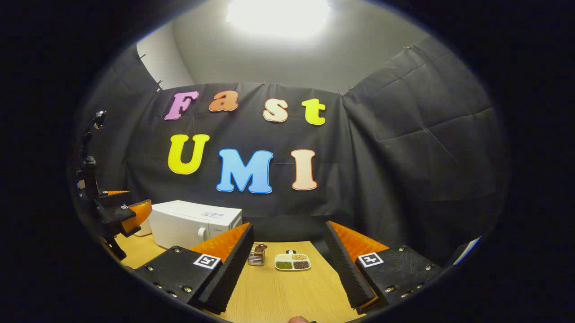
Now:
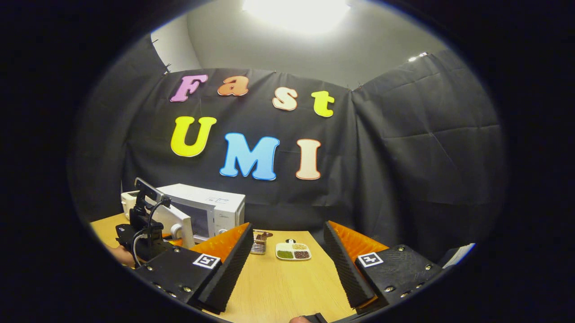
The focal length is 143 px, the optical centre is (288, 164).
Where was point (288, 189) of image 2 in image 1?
[285, 201]
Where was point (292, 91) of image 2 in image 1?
[282, 102]
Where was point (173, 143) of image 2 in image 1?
[170, 161]
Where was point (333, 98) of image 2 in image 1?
[324, 104]
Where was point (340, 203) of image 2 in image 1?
[340, 211]
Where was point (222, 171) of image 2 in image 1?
[218, 187]
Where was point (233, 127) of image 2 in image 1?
[226, 143]
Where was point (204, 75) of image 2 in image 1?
[195, 92]
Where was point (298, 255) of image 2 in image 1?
[298, 265]
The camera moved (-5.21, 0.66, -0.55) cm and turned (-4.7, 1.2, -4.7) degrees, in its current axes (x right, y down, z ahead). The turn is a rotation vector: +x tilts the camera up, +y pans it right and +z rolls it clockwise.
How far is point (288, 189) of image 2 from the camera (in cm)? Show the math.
Same point in image 1: (285, 201)
Lens distortion: too large to triangulate
Estimated depth ≈ 90.1 cm
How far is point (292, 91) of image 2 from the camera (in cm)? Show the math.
Same point in image 1: (282, 102)
Lens distortion: too large to triangulate
Estimated depth ≈ 99.7 cm
